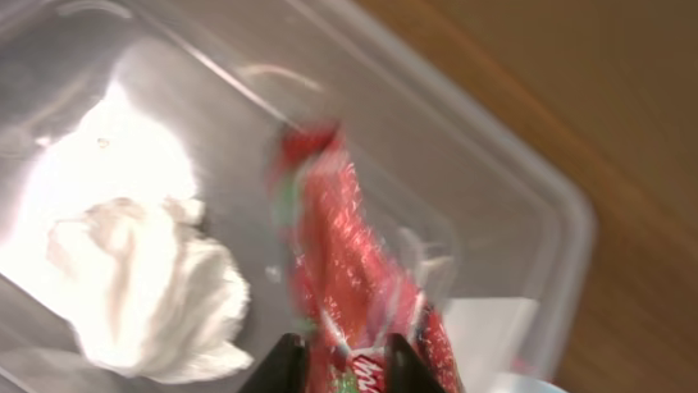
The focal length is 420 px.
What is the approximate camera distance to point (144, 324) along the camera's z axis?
0.535 ft

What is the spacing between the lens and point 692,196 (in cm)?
34.3

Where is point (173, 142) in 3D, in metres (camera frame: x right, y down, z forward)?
(-0.103, -0.031, 0.243)

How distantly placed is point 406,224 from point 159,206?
14.8 cm

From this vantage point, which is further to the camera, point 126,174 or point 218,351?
point 126,174

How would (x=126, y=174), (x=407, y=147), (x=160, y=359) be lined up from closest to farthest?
(x=160, y=359)
(x=126, y=174)
(x=407, y=147)

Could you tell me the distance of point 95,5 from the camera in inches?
10.05

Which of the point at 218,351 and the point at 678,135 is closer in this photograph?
the point at 218,351

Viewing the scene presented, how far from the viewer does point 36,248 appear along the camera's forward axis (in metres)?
0.20

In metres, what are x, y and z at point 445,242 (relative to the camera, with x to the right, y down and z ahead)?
(0.063, 0.031, 0.274)

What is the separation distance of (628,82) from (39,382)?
0.44 meters

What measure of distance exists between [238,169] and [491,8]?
9.86 inches

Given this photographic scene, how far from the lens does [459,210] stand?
0.29 metres

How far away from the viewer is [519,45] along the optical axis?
0.34 meters

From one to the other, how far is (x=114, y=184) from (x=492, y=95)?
277 millimetres

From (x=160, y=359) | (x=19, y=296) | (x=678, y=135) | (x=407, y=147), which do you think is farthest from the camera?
(x=678, y=135)

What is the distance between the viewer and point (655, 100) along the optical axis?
33.8 centimetres

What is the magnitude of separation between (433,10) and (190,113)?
0.707 ft

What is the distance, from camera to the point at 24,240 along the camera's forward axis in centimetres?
20.5

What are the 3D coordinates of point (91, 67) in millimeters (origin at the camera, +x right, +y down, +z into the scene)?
(-152, -76, 244)

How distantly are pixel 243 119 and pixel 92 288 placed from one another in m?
0.14

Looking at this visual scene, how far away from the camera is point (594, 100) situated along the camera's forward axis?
1.110 feet

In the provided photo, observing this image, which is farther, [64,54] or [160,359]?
[64,54]
